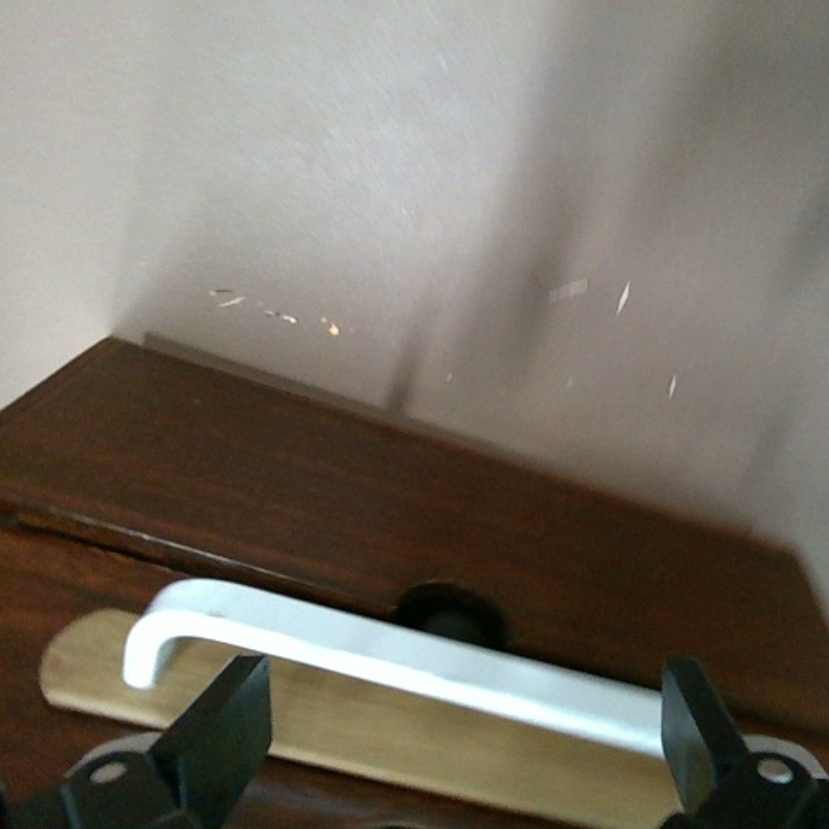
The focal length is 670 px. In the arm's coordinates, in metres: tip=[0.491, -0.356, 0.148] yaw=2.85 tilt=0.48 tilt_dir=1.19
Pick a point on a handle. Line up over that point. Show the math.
Handle: pixel (470, 667)
Spot straight below the gripper: (468, 663)
Gap right in the image ≈ 0.000 m
Gap up in the image ≈ -0.004 m
Image right, in the arm's axes = (cos(yaw), sin(yaw)) = (cos(2.85), sin(2.85)) = (-0.958, 0.287)
Image up, in the arm's axes = (-sin(yaw), cos(yaw)) = (-0.287, -0.958)
Move = gap right · image right + gap up · image up = 0.000 · (-0.958, 0.287) + (-0.004) · (-0.287, -0.958) = (0.001, 0.004) m
New position = tip + move = (0.491, -0.356) + (0.001, 0.004) = (0.492, -0.352) m
Length of the move = √(0.001² + 0.004²) = 0.004 m
Lined up before the move (within 0.02 m)? 0.004 < 0.02, so yes
